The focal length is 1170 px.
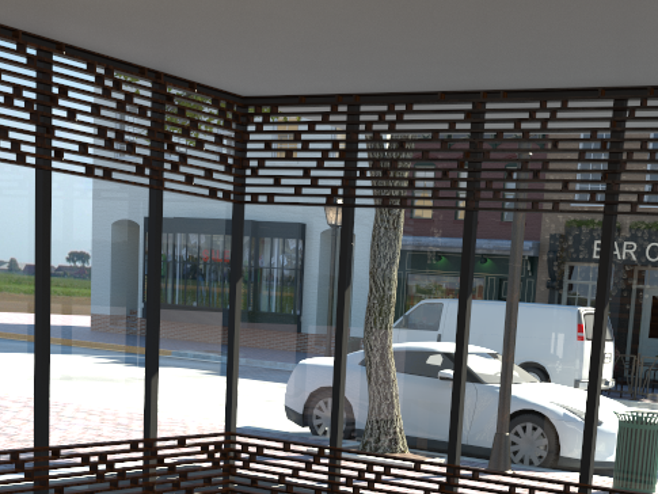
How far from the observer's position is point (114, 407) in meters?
7.13

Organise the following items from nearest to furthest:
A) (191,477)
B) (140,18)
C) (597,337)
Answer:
(140,18), (597,337), (191,477)

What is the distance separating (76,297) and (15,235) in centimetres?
52

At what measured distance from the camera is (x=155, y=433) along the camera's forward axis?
7.32 metres

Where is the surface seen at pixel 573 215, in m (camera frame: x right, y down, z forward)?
(1.35, -0.18, 6.57)

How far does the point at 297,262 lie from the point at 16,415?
2.03 meters

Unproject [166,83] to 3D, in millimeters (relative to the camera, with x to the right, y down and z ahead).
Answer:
(-919, -900, 7349)

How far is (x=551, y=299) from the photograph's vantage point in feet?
21.7

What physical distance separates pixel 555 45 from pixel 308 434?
307 centimetres

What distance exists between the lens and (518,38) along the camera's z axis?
557cm

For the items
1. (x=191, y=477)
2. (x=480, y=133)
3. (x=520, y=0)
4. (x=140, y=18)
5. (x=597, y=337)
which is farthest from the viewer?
(x=191, y=477)

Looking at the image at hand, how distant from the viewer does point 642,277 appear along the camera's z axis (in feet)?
20.7

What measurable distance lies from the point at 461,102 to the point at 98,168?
2062 millimetres

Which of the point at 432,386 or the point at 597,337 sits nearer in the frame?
the point at 597,337

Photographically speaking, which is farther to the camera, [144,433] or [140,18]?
[144,433]

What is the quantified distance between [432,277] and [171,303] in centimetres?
165

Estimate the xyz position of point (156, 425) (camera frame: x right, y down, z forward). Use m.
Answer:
(-1.06, 1.09, 7.33)

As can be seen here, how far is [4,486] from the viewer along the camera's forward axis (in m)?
6.48

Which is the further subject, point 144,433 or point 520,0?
point 144,433

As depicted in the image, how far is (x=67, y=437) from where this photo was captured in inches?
269

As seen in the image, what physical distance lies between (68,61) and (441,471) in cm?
304

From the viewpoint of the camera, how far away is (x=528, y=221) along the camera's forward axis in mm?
6733

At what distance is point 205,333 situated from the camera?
7768mm
